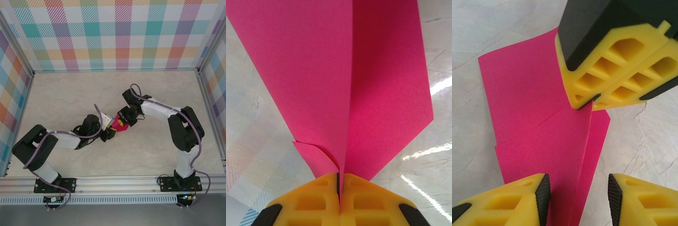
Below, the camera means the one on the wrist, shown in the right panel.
What's the remaining forward stroke to the paper plane @ 531,108? Report lengths in inches. Reply in plain English.
=> Something like 3 inches.
Should you shift left or right to be lined up with the paper plane @ 531,108? Reply in plain English.
=> Left.
